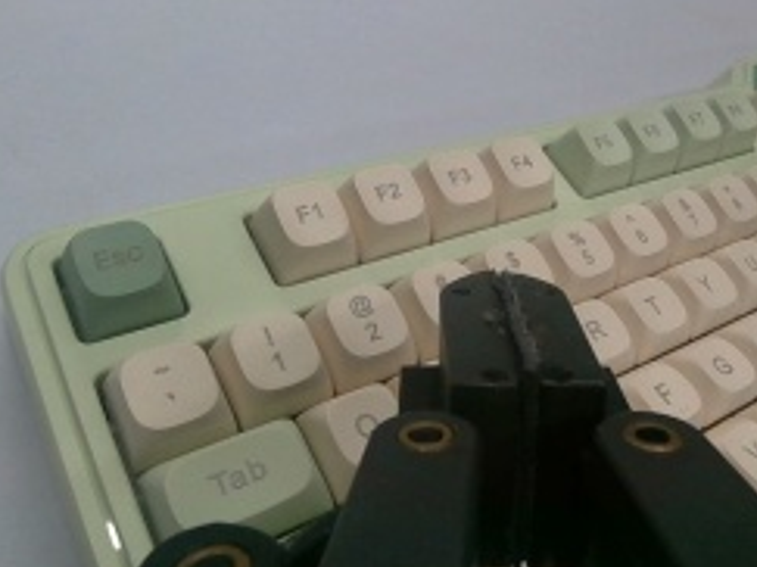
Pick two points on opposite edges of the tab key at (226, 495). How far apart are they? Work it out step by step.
Real size ~ 2.5 cm
Endpoints: (154, 522), (312, 465)
Apparent size = sqrt((312 - 154)**2 + (522 - 465)**2) = 168 px
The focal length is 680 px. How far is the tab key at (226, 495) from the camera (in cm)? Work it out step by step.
Distance from the camera = focal length * real size / apparent size = 680 * 2.5 / 168 = 10.1 cm
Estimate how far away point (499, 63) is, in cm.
26.4
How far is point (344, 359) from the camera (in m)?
0.125
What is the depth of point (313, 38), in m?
0.246
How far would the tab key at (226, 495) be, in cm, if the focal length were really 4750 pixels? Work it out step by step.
Distance from the camera = focal length * real size / apparent size = 4750 * 2.5 / 168 = 70.7 cm
